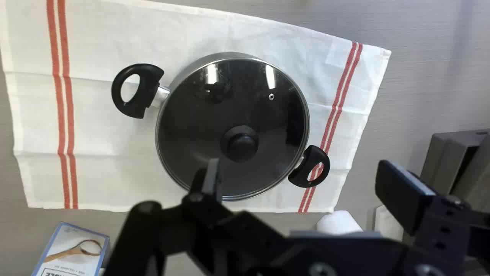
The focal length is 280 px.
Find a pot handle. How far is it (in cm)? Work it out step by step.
Pixel: (150, 73)
Edge pixels: (124, 113), (143, 63)
Size in the image = √((143 - 124)² + (113 - 63)²) = 53 px
Physical size ≈ 7.6 cm
Depth = focal length · physical size / size in the image = 280 · 7.6 / 53 = 40.2 cm
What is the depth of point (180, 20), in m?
0.464
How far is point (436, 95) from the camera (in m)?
0.624
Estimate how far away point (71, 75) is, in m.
0.467
